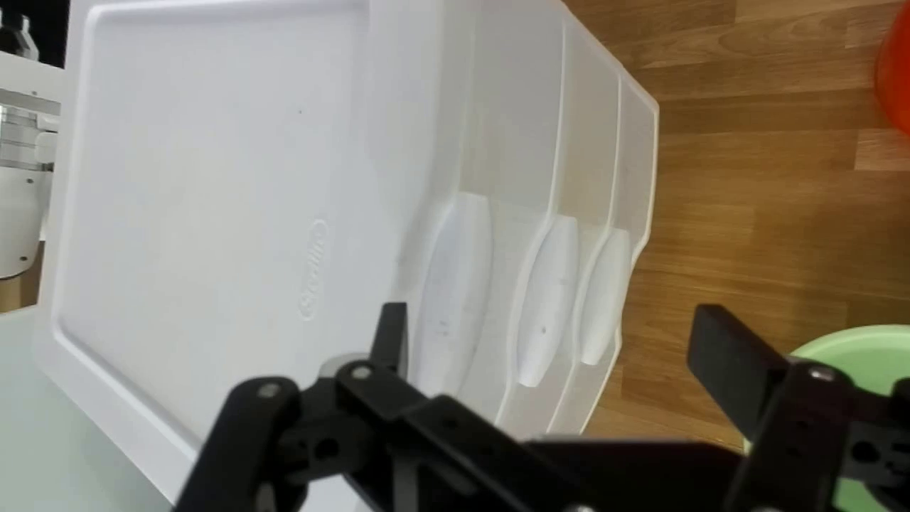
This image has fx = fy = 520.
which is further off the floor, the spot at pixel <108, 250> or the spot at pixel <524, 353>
The spot at pixel <108, 250>.
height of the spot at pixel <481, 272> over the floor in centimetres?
~28.5cm.
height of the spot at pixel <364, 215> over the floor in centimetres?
~30.3cm.
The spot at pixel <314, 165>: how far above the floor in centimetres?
~30.0cm.
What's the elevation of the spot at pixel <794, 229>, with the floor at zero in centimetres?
~0.0cm.
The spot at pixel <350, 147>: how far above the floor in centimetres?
~30.1cm.
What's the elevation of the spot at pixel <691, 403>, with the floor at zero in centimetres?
~0.0cm.
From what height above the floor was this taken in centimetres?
~43.5cm.
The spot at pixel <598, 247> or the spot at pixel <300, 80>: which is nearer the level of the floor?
The spot at pixel <598, 247>.
